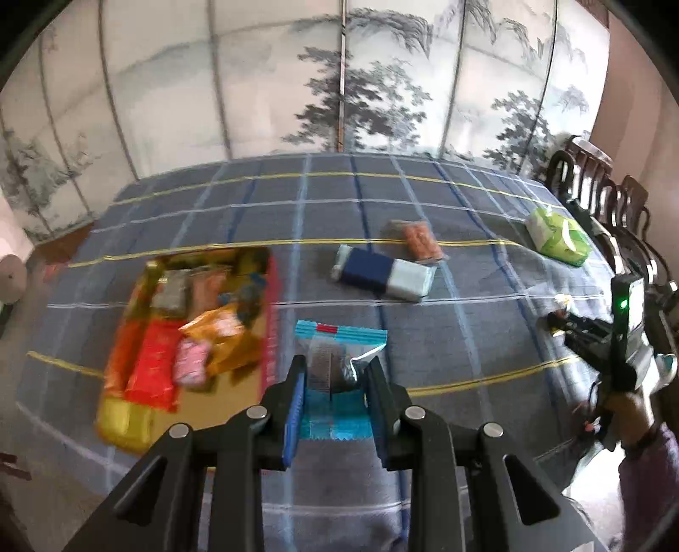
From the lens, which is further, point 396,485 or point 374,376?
point 396,485

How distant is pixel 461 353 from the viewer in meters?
0.263

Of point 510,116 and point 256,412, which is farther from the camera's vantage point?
point 510,116

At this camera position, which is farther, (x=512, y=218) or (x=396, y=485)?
(x=512, y=218)

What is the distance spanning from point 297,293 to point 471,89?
47.07 inches

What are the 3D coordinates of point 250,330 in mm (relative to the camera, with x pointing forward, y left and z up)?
(279, 95, -43)

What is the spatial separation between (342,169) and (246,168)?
0.731 ft

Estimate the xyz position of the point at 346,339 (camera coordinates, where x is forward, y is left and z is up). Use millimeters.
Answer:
(111, -5, -20)

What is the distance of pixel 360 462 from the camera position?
0.636 feet

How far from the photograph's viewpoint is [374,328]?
283mm

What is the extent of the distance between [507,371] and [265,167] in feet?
1.964

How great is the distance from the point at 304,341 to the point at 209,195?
1.583 feet

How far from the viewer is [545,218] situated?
0.357 m

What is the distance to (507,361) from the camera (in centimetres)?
25.3

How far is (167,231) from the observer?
0.395 metres

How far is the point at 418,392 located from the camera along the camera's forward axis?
23.6 centimetres

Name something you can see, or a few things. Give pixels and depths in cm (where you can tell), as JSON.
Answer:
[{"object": "blue-edged packet", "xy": [337, 361], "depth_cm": 10.8}, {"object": "gold box", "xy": [127, 425]}]

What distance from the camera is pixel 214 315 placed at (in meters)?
0.237
